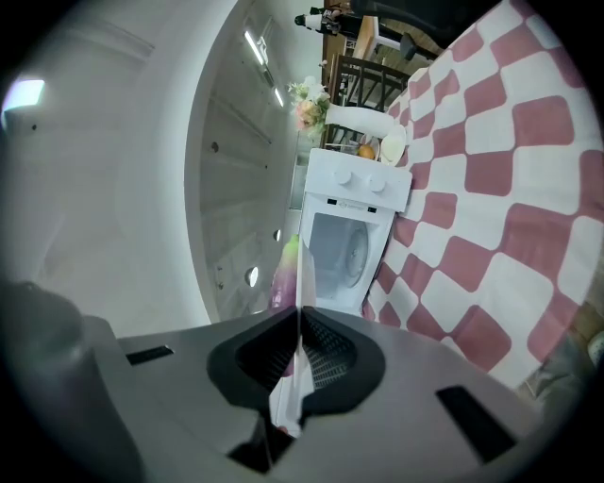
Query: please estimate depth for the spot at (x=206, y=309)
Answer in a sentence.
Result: The spot at (x=206, y=309) lies at roughly 63.7 in from the camera.
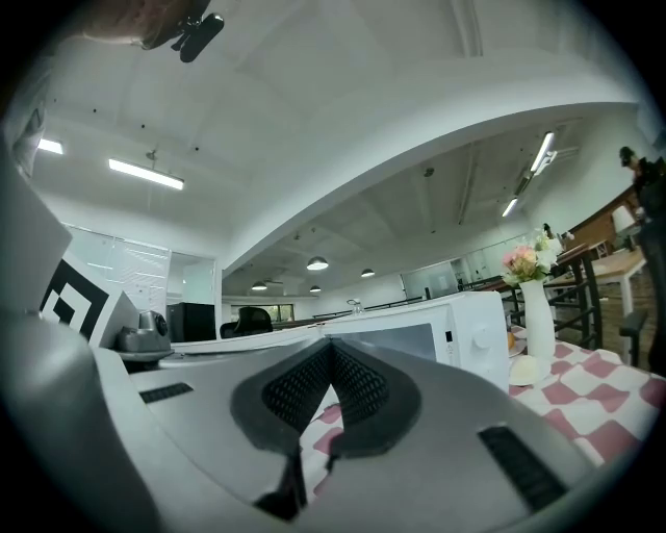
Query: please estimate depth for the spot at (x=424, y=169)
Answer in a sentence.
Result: The spot at (x=424, y=169) lies at roughly 85.7 in from the camera.
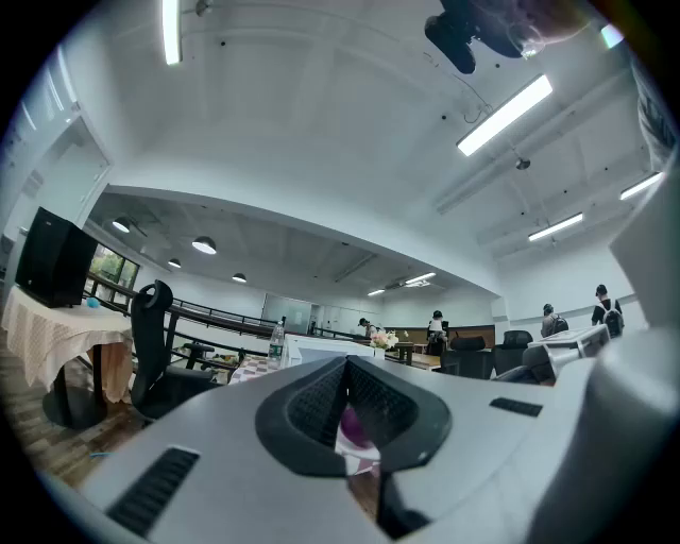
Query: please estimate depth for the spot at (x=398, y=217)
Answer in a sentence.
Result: The spot at (x=398, y=217) lies at roughly 90.1 in from the camera.
